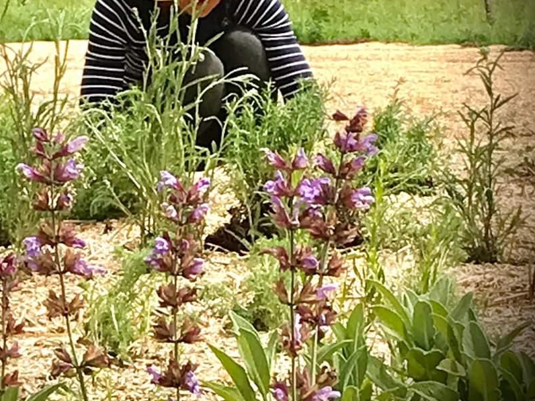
Prompt: Tell me the distance from the camera to the striped shirt. Give it in centimeters.
Response: roughly 426 centimetres

Prompt: How long is the leafy shrub near (483, 172) in reality? Give it in centimeters.
Response: roughly 55 centimetres

Prompt: How far back from the lens is the leafy shrub near (483, 172)? Give it in centimeters.
Response: roughly 437 centimetres

